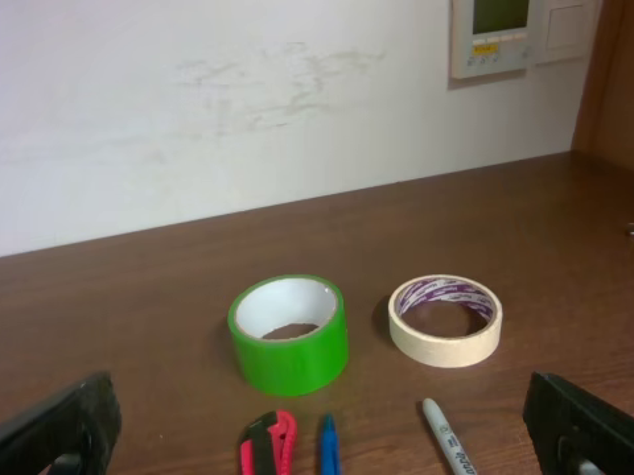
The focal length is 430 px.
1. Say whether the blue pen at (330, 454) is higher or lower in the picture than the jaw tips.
Lower.
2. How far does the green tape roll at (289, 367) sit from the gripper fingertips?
Roughly 22.0 cm.
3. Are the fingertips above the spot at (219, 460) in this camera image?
Yep.
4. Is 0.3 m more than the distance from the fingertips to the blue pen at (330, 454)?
yep
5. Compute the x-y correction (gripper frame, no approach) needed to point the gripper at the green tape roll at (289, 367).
2.6 cm to the left, then 14.1 cm down.
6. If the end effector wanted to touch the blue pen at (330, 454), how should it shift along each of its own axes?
0.3 cm to the right, then 16.1 cm down, then 11.2 cm forward.
